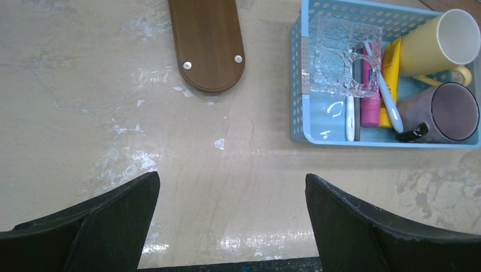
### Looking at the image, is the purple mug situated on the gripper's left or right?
Right

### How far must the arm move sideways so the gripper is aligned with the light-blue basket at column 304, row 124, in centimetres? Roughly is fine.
Right by 9 centimeters

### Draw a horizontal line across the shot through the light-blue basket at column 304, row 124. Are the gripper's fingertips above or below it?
Below

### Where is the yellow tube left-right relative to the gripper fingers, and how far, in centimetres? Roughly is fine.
Right by 25 centimeters

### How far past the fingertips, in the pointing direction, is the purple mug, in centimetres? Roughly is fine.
20 centimeters

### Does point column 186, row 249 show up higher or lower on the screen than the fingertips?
Lower

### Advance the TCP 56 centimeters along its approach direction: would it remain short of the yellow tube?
No

